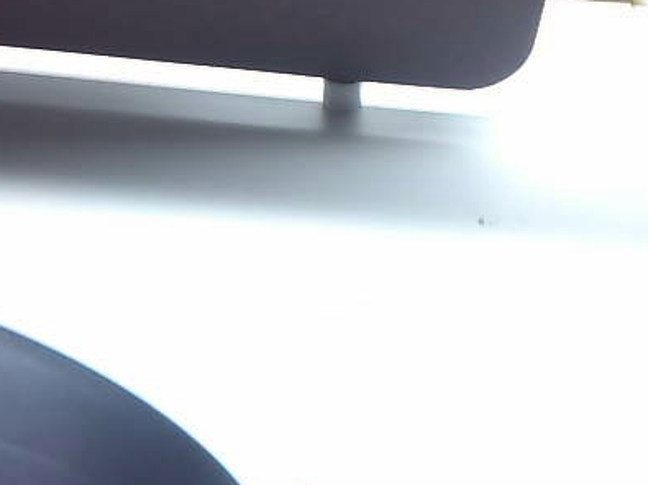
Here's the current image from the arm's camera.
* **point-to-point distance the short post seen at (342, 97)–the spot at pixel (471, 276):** 15.4 cm
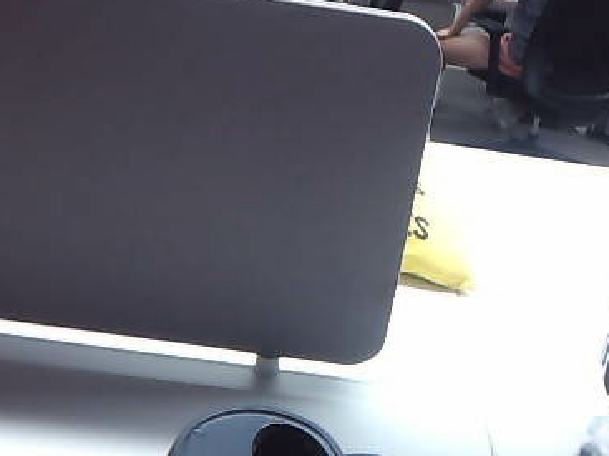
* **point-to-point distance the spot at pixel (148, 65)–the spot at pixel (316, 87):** 13.2 cm
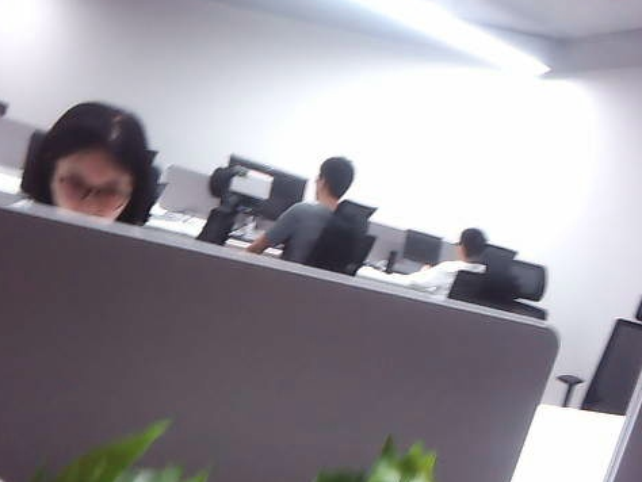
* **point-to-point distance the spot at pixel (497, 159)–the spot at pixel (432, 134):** 57.6 cm
